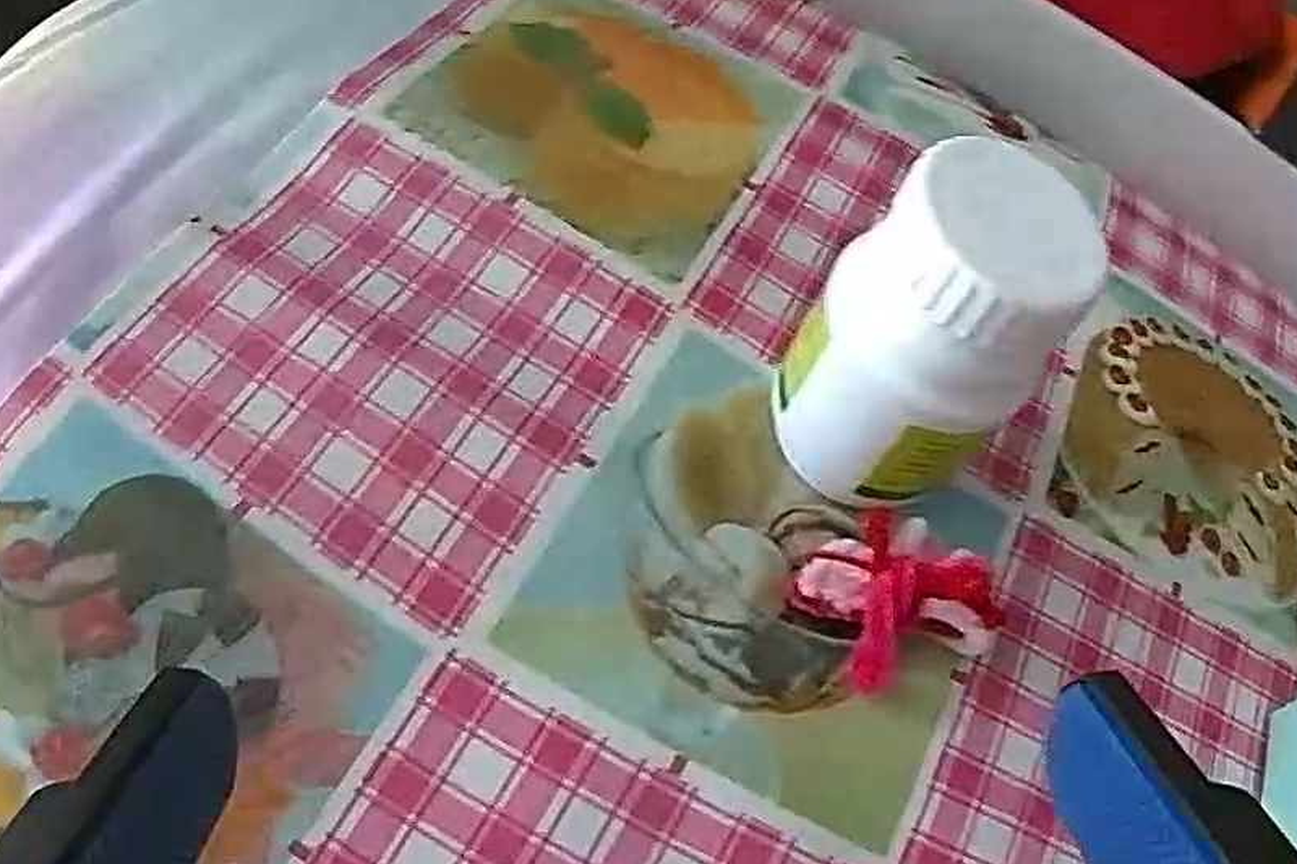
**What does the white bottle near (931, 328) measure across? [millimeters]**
55 millimeters

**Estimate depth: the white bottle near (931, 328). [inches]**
8.2 inches

